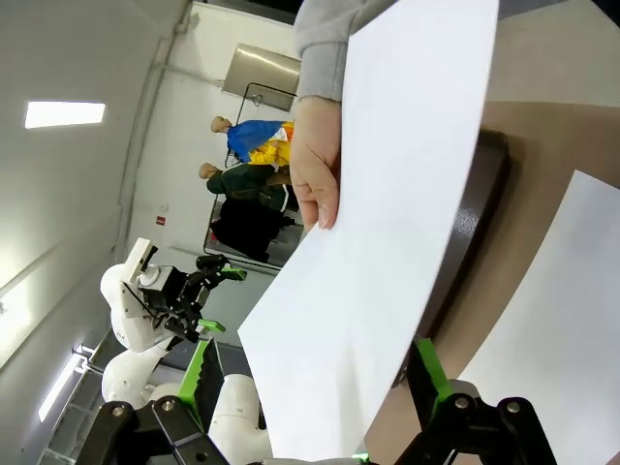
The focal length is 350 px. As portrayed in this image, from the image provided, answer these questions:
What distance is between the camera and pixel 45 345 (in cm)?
235.8

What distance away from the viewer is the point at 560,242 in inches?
11.30

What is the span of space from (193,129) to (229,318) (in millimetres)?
2467

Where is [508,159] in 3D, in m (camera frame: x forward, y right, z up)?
(0.371, 0.233, 0.100)

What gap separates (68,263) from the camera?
8.710 feet

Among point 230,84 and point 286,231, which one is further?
point 286,231

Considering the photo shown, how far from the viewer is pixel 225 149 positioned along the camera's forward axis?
3.913 m

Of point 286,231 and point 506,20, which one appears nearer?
point 506,20

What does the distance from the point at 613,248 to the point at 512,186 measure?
169 mm

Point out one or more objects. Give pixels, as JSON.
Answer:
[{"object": "sheet", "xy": [387, 223]}]

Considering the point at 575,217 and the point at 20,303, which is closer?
the point at 575,217

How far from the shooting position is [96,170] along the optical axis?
9.364 ft

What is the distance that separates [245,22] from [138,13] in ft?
4.468

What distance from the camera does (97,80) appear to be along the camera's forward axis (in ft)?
7.619

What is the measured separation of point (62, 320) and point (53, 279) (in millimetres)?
543

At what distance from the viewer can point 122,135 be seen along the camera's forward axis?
3.228m

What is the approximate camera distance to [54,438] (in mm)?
2204

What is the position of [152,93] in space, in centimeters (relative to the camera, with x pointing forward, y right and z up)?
(349.1, -186.3, 171.0)
